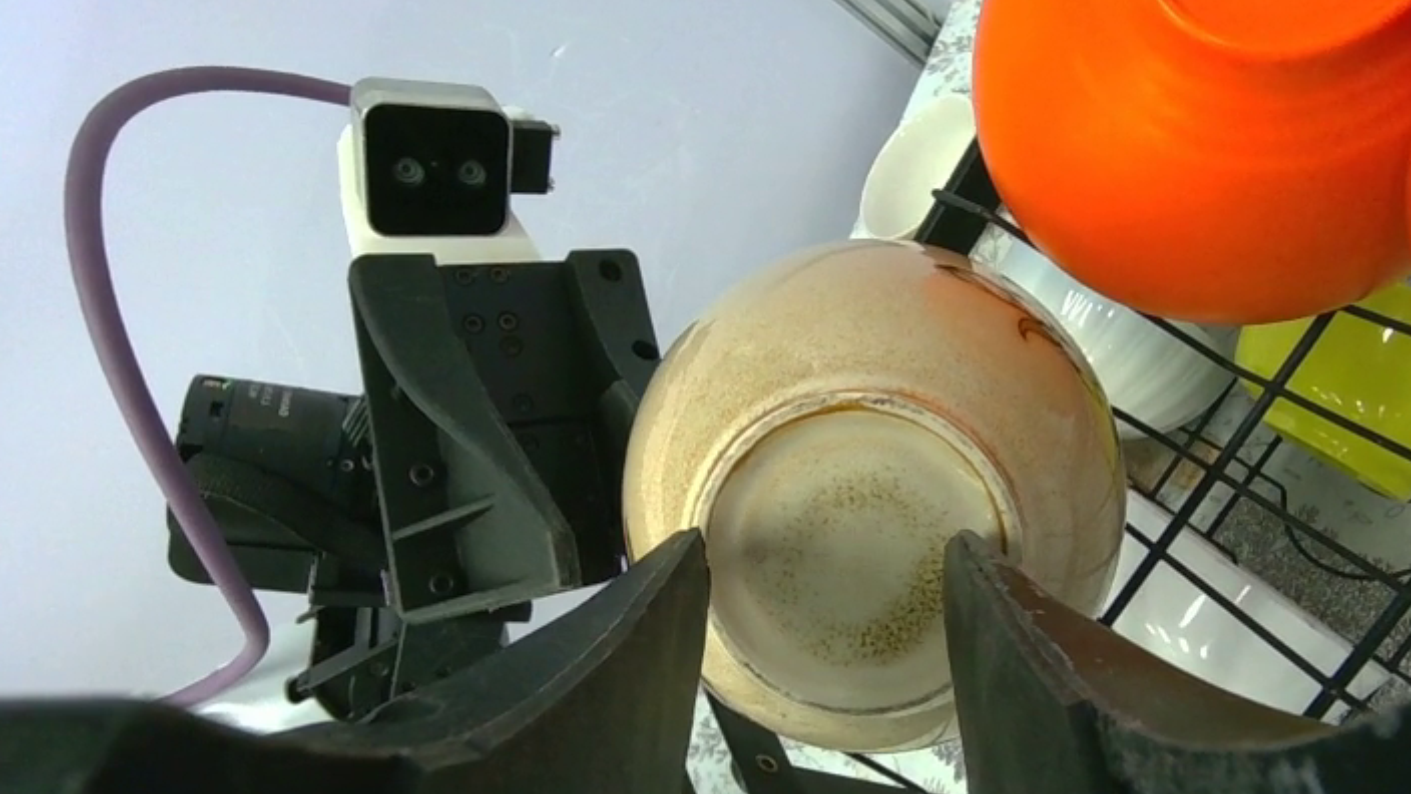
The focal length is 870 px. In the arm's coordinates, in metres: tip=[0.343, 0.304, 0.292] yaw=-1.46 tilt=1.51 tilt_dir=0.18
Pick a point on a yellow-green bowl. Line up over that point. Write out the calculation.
Yellow-green bowl: at (1377, 375)
Where the gripper would land: (865, 563)
Gap right in the image ≈ 0.051 m
Gap up in the image ≈ 0.102 m
Image right, in the arm's axes = (cos(yaw), sin(yaw)) = (cos(-1.46), sin(-1.46)) = (0.111, -0.994)
Image up, in the arm's axes = (-sin(yaw), cos(yaw)) = (0.994, 0.111)
Move = gap right × image right + gap up × image up = 0.051 × (0.111, -0.994) + 0.102 × (0.994, 0.111) = (0.107, -0.039) m
Goal = tip + move = (0.343, 0.304) + (0.107, -0.039) = (0.450, 0.265) m
Distance to move = √(0.107² + (-0.039)²) = 0.114 m
Already lined up (within 0.02 m)? 0.114 ≥ 0.02, so no
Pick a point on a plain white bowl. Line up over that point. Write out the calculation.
Plain white bowl: at (1165, 381)
Where the gripper would land: (865, 563)
Gap right in the image ≈ -0.028 m, after correcting for the viewing angle (in raw pixels, the point is right of the landing spot)
Gap up in the image ≈ 0.160 m
Image right, in the arm's axes = (cos(yaw), sin(yaw)) = (cos(-1.46), sin(-1.46)) = (0.111, -0.994)
Image up, in the arm's axes = (-sin(yaw), cos(yaw)) = (0.994, 0.111)
Move = gap right × image right + gap up × image up = -0.028 × (0.111, -0.994) + 0.160 × (0.994, 0.111) = (0.156, 0.046) m
Goal = tip + move = (0.343, 0.304) + (0.156, 0.046) = (0.499, 0.350) m
Distance to move = √(0.156² + 0.046²) = 0.163 m
Already lined up (within 0.02 m)? 0.163 ≥ 0.02, so no
